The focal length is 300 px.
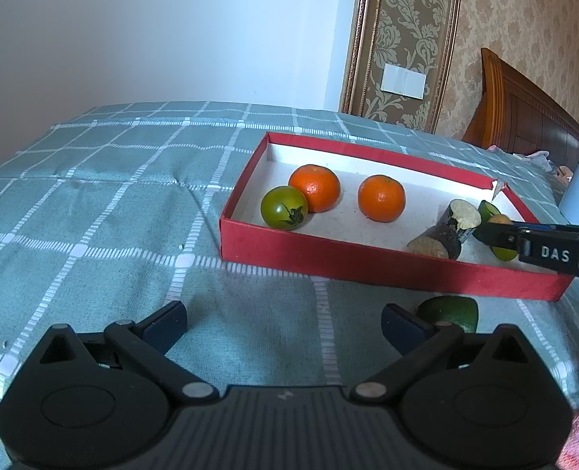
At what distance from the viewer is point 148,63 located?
0.658m

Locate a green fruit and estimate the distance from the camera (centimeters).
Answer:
(449, 313), 15.2 centimeters

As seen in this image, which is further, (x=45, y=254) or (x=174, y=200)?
(x=174, y=200)

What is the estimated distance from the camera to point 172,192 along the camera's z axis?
0.850ft

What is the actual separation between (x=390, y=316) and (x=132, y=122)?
0.488 m

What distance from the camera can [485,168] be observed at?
487 millimetres

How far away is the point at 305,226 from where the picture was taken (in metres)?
0.239

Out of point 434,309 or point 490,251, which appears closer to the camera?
point 434,309

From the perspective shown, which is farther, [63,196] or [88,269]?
[63,196]

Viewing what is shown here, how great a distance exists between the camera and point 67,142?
353 millimetres

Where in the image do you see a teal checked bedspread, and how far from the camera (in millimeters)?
[95,205], 229 millimeters

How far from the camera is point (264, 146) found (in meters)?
0.311

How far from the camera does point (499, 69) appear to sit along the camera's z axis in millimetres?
837

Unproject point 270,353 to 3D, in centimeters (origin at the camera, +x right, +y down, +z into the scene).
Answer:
(-1.0, 6.2, 14.5)

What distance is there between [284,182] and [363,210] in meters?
0.088

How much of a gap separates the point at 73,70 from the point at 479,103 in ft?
4.953

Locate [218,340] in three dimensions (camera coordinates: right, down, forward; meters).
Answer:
(-0.038, 0.056, 0.147)

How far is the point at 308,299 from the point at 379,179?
0.425ft

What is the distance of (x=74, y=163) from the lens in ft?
0.951
